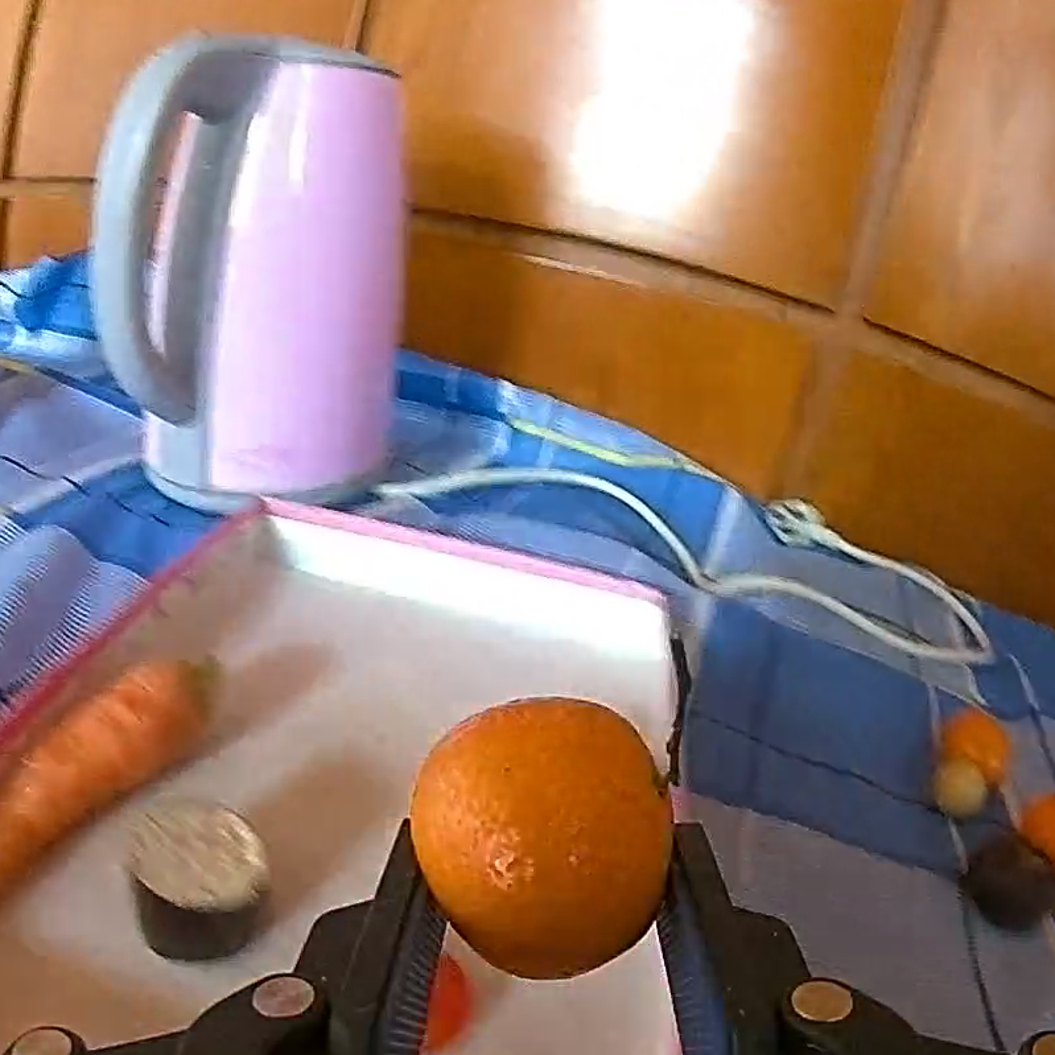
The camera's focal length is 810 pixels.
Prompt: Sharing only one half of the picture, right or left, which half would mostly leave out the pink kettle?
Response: right

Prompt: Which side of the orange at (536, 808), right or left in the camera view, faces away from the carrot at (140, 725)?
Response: right

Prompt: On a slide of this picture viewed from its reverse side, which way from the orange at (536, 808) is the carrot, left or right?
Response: right

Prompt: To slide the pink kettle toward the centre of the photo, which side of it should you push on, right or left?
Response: left

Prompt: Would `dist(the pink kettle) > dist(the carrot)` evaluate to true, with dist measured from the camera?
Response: yes

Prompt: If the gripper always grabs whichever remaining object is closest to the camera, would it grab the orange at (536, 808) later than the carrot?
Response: no

